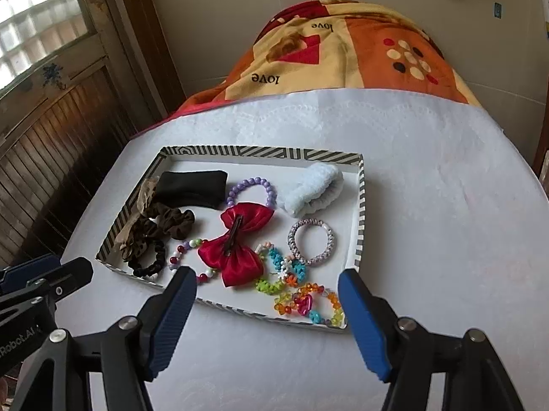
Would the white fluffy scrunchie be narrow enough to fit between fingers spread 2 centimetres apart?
Nope.

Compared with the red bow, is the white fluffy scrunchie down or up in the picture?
Up.

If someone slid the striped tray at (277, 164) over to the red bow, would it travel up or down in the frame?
Down.

